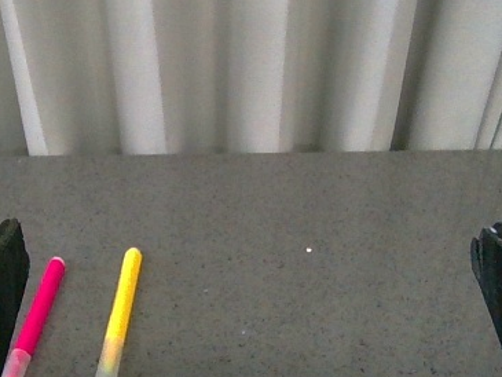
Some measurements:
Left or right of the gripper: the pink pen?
left
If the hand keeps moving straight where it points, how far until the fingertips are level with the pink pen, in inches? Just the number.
7.8
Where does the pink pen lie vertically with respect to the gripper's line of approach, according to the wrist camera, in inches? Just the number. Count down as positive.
11.1
